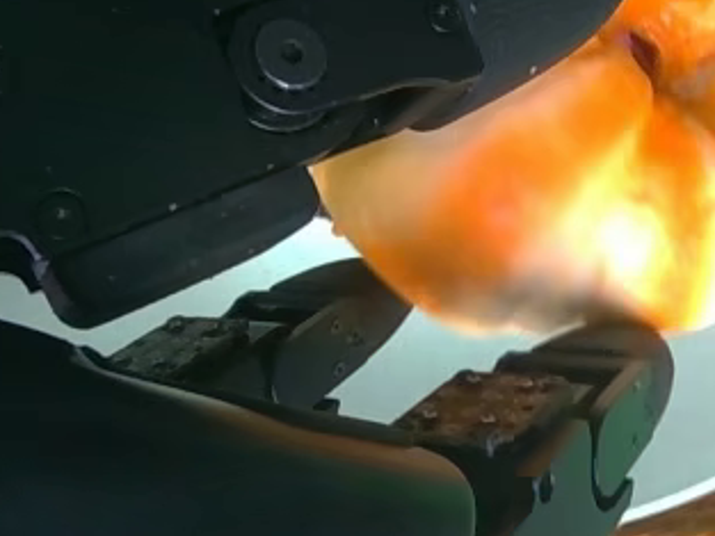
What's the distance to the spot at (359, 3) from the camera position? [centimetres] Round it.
9

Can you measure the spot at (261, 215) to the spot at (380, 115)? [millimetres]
17

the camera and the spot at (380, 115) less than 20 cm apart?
yes

